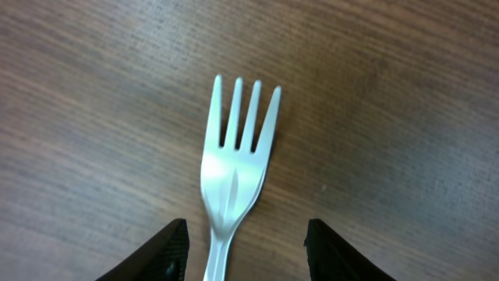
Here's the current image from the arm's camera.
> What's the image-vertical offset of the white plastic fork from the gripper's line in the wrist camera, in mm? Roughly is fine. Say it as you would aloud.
up by sixteen millimetres
